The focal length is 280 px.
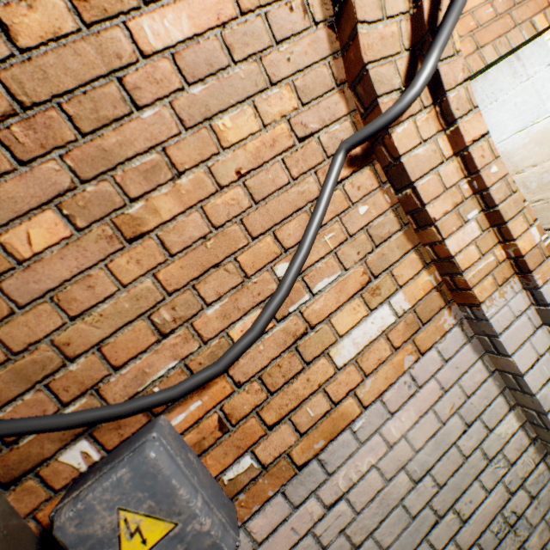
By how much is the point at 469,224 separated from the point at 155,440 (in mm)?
1251

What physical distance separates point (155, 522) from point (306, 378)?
21.7 inches

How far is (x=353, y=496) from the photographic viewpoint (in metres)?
0.99

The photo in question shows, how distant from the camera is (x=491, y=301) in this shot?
3.46 feet

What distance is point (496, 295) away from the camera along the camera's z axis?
41.7 inches

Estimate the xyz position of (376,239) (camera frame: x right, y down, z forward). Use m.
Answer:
(0.39, -0.14, 1.04)

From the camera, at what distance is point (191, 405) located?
86cm

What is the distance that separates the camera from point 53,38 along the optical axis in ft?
2.08

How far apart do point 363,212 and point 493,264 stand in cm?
55

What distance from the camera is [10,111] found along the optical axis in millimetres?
636

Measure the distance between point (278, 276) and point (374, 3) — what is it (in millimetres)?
887

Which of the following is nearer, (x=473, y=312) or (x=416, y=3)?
(x=416, y=3)

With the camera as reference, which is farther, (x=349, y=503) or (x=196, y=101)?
(x=349, y=503)

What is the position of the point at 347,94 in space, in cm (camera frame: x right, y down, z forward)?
(26, -64, 97)

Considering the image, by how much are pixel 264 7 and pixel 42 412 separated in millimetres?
1306

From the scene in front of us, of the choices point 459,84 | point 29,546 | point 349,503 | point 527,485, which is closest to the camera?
point 29,546

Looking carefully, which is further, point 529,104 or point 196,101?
point 529,104

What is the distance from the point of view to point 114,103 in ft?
2.35

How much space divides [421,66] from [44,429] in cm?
146

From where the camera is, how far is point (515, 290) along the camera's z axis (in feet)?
3.56

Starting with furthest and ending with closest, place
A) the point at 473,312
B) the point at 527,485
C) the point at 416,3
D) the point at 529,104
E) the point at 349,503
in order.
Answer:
1. the point at 529,104
2. the point at 527,485
3. the point at 473,312
4. the point at 349,503
5. the point at 416,3

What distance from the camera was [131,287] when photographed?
80cm

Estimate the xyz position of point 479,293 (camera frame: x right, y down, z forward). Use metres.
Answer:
(0.77, 0.07, 1.04)
